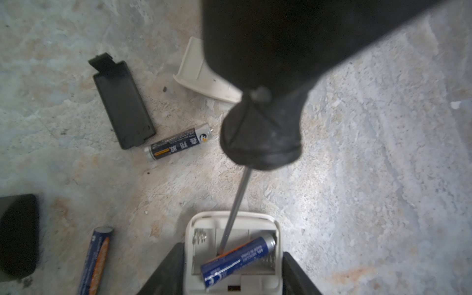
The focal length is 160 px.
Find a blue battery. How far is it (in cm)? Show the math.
Position in the image: (230, 261)
Edges: (203, 277), (273, 238)
Apparent size = √((273 - 203)² + (277 - 238)²) = 80 px
Actual size ≈ 4.0 cm
Distance = focal length · actual size / apparent size = 160 · 4.0 / 80 = 8.0 cm
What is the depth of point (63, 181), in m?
0.109
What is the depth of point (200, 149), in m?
0.110
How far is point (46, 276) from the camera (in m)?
0.103
